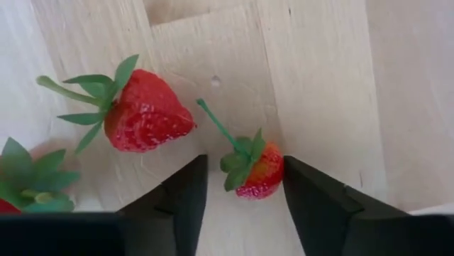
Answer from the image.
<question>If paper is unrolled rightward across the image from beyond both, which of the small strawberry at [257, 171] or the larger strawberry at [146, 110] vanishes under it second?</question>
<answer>The small strawberry</answer>
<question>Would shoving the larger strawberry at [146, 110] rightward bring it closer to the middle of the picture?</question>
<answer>Yes</answer>
